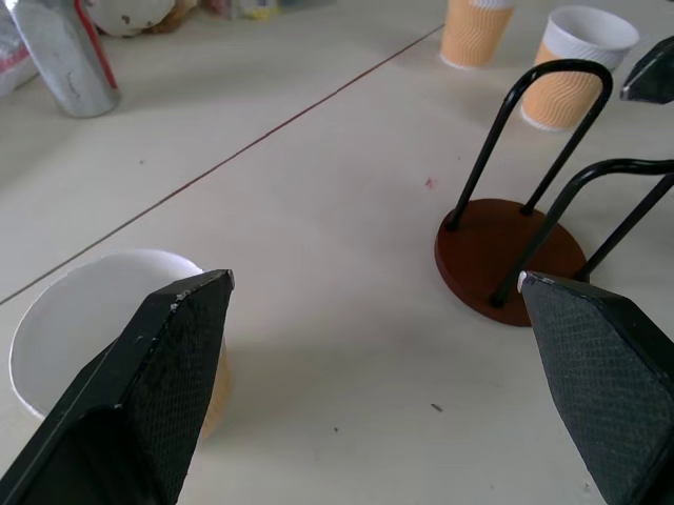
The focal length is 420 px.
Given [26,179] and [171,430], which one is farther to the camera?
[26,179]

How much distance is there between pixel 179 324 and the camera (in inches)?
2.86

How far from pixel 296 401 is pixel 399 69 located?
0.34 meters

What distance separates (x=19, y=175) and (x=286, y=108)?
21.0 centimetres

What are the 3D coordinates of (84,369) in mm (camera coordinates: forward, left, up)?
(65, 40, -18)

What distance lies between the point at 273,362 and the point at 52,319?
110 millimetres

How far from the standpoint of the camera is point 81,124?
1.092 ft

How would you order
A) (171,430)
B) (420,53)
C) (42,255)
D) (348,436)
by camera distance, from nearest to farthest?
(171,430), (348,436), (42,255), (420,53)

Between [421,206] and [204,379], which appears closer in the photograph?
[204,379]

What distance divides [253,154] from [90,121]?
139 mm

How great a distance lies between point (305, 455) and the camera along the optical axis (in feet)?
0.67

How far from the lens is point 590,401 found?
75 mm

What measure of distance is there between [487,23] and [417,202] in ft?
0.69

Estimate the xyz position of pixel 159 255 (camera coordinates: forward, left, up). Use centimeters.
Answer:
(17.0, 7.2, -0.1)

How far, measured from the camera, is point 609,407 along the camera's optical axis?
0.07 m

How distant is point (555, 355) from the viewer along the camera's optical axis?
8.6 centimetres

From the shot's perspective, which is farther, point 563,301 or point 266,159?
point 266,159

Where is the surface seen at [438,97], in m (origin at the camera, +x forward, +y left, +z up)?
(0.398, -0.098, 0.150)

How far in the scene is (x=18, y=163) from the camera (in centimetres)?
30.2

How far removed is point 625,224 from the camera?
0.22m

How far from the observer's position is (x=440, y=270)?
0.27m

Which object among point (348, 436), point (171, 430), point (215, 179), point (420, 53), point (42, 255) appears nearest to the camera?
point (171, 430)

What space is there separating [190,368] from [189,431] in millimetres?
11
